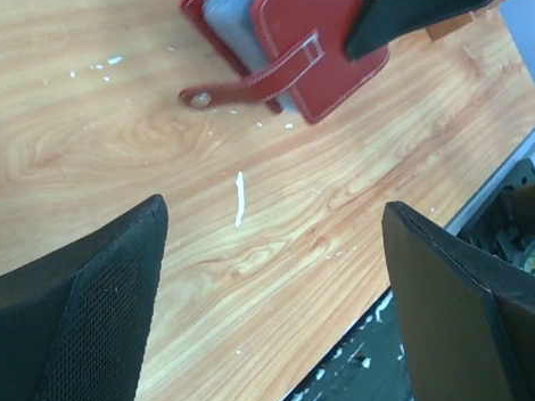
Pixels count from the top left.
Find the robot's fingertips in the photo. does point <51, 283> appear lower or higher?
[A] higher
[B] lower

B

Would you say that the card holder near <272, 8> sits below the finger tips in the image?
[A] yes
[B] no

B

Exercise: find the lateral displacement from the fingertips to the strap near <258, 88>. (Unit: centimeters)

1.1 cm to the left.

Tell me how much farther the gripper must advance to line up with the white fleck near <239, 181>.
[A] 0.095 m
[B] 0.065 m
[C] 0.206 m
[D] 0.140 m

A

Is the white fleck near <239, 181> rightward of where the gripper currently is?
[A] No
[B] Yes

A

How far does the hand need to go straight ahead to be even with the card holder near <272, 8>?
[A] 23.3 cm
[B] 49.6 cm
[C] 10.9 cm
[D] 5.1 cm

C

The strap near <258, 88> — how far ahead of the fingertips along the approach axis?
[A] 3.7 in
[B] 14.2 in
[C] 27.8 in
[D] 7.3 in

A

